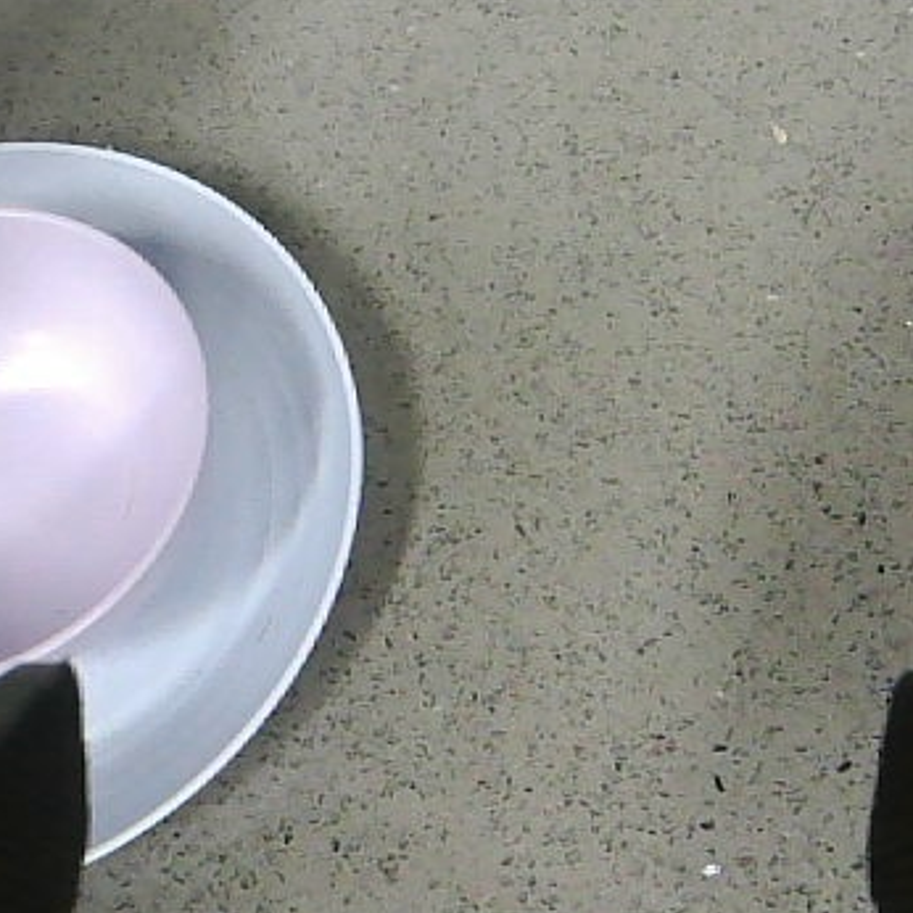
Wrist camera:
How far would my fingertips travel in a straight line to get to the plate at (196, 655) (cm)? Digits only. 26.2
